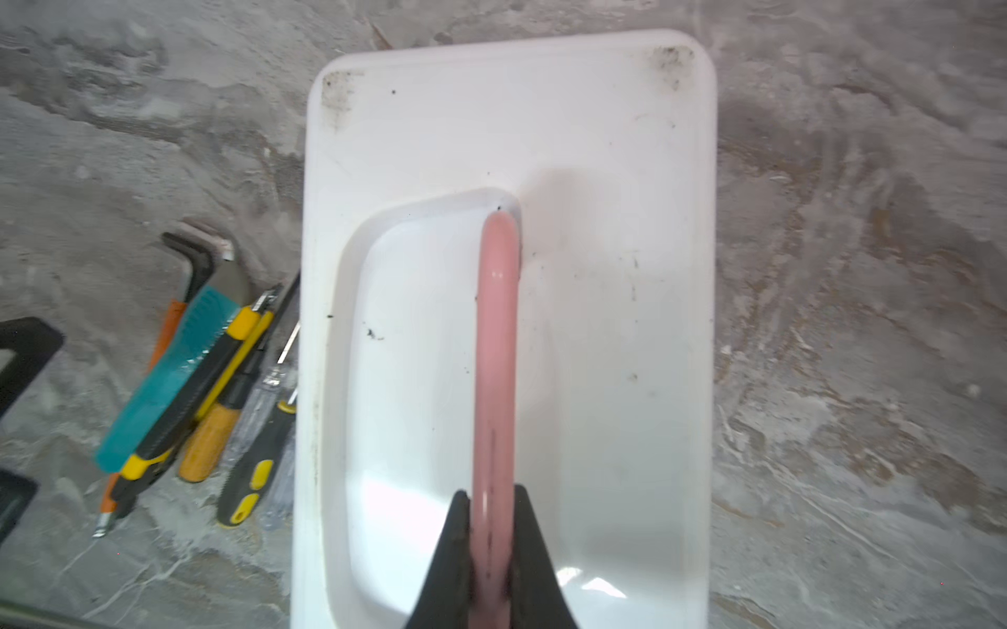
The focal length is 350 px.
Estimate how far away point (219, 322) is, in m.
0.245
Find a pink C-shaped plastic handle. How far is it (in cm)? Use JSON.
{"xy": [496, 326], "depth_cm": 7.9}
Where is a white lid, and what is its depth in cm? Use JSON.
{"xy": [627, 245], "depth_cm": 11.1}
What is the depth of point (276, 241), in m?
0.264
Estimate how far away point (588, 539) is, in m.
0.107
